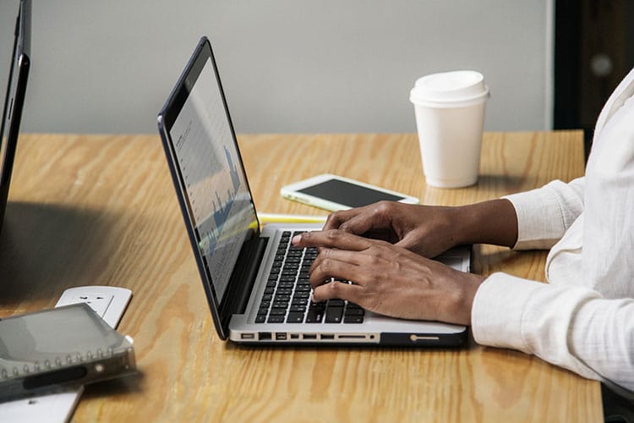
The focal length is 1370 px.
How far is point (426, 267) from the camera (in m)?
1.09
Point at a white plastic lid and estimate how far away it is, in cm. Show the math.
Pixel: (450, 90)
Endpoints: (409, 93), (487, 86)
Size in the image = sqrt((487 - 409)^2 + (93 - 86)^2) = 78 px
Physical size: about 7.7 cm
Depth = focal length * physical size / size in the image = 1370 * 7.7 / 78 = 135.2 cm
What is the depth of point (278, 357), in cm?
106.5
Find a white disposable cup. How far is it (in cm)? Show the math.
Pixel: (450, 126)
Endpoints: (450, 72), (450, 187)
Size in the image = 187 - 72 = 115 px
Physical size: about 11.4 cm
Depth = focal length * physical size / size in the image = 1370 * 11.4 / 115 = 135.8 cm
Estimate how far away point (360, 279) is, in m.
1.09
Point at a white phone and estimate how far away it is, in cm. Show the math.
Pixel: (339, 192)
Endpoints: (280, 190), (417, 199)
Size in the image = sqrt((417 - 280)^2 + (199 - 190)^2) = 137 px
Physical size: about 13.5 cm
Depth = focal length * physical size / size in the image = 1370 * 13.5 / 137 = 135.0 cm
